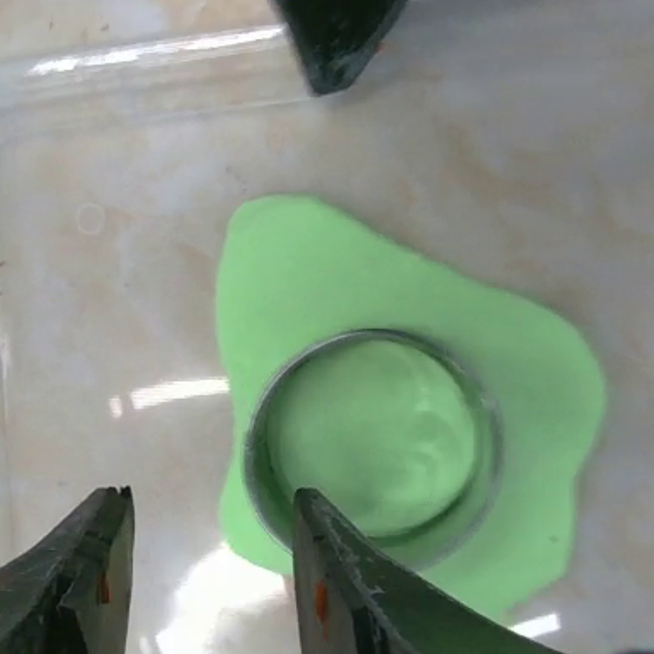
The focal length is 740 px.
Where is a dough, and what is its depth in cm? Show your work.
Position in the image: (307, 269)
Edge pixels: (223, 369), (590, 450)
Apparent size = sqrt((590 - 223)**2 + (450 - 369)**2) = 376 px
True size ~ 11.8 cm
Distance = focal length * true size / apparent size = 740 * 11.8 / 376 = 23.2 cm
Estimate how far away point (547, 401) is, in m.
0.23
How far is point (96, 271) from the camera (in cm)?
25.7
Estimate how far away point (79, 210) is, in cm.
25.7
